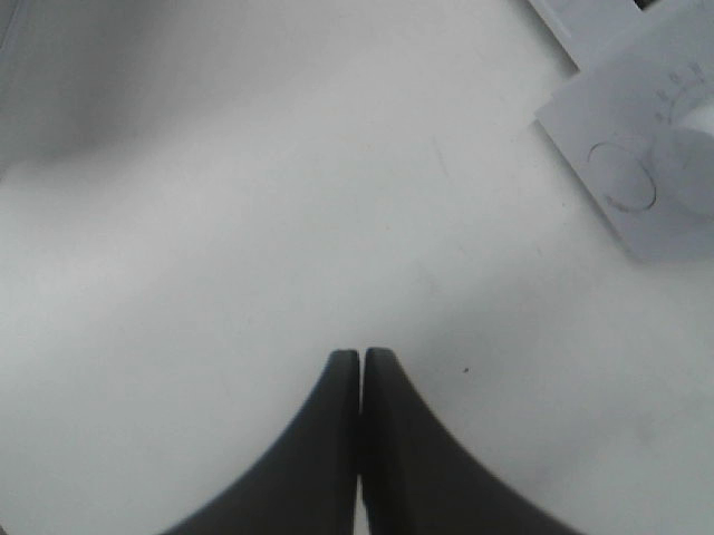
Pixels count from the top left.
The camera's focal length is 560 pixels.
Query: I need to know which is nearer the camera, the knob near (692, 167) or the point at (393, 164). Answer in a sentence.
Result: The knob near (692, 167) is in front.
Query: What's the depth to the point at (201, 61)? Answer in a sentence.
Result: It's roughly 27.5 cm from the lens.
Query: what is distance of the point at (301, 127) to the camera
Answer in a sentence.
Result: It's roughly 27.8 cm from the lens.
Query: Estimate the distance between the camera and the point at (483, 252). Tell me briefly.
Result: 28.6 cm from the camera.
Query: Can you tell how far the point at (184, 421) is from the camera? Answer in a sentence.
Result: That's 26.1 cm.
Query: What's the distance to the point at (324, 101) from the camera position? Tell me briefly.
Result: Approximately 28.0 cm.
